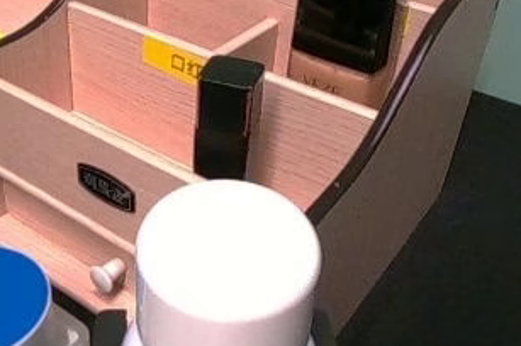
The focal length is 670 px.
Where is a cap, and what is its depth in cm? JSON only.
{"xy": [228, 251], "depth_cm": 12.1}
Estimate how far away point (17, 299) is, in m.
0.227
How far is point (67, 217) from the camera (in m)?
0.293
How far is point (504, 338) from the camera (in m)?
0.287
